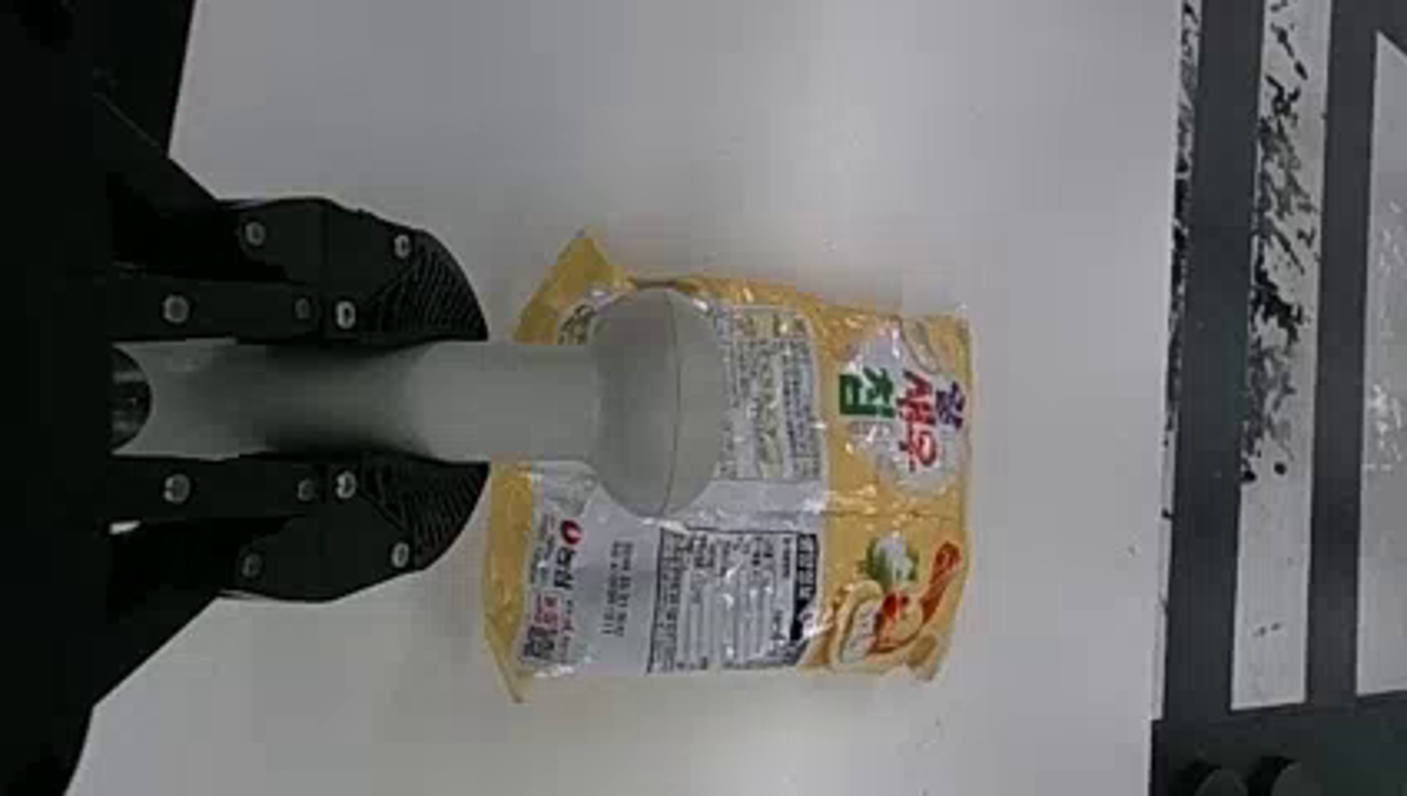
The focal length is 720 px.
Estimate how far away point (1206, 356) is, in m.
1.911
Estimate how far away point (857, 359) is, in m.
0.310
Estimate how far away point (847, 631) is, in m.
0.303
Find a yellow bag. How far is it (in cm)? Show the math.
Location: (804, 572)
Opposite edges: (724, 669), (732, 281)
Size in pixels = sqrt((732 - 724)^2 + (669 - 281)^2) = 388 px
Real size: about 15.5 cm
Depth = focal length * real size / size in pixels = 720 * 15.5 / 388 = 28.8 cm
